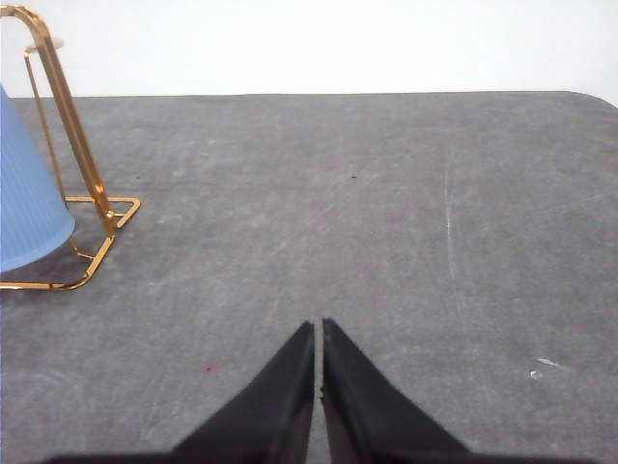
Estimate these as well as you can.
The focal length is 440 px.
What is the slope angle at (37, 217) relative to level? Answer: 80 degrees
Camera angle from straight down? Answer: 56 degrees
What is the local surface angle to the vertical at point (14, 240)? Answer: 12 degrees
